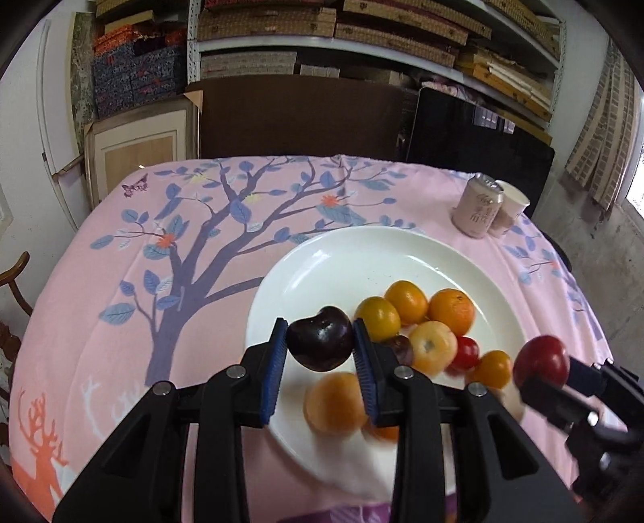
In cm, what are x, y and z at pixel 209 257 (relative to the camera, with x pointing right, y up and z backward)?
(-11.7, 0.8, -24.9)

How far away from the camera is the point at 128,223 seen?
0.907 ft

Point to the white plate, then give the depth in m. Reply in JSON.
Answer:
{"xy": [345, 257], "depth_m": 0.247}

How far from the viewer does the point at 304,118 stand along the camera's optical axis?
85.6cm

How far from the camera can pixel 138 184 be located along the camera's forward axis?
35.1cm

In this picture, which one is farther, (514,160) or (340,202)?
(514,160)

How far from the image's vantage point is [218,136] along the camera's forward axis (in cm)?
84.3

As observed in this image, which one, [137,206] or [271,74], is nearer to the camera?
[137,206]

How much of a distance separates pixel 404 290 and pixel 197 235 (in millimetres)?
235

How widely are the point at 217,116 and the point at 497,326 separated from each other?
1.055 meters

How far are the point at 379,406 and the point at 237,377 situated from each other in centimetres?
4.7

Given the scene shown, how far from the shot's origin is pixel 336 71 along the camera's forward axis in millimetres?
790

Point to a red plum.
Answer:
(541, 362)

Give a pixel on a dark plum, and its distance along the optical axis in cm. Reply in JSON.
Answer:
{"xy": [319, 339], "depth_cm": 10.5}

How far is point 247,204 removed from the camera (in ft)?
1.061

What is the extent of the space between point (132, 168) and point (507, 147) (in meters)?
1.750

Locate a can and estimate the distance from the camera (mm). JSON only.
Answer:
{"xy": [476, 205], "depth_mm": 306}

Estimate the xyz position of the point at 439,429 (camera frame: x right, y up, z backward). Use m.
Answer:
(0.033, -0.044, -0.050)

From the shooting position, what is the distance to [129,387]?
14.2 centimetres

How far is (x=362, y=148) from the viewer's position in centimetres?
95.6

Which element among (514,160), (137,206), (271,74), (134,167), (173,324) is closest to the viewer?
(173,324)
